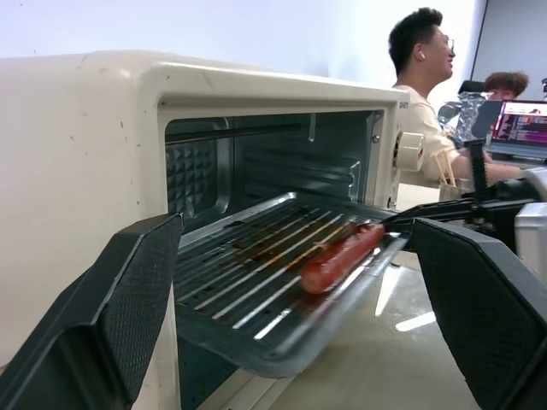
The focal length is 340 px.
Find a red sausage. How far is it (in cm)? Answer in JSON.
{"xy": [327, 268], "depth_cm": 20.4}
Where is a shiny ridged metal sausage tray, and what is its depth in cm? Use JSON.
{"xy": [244, 307], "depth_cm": 19.5}
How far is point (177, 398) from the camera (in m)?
0.14
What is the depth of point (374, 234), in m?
0.26
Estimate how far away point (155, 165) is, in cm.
11.5
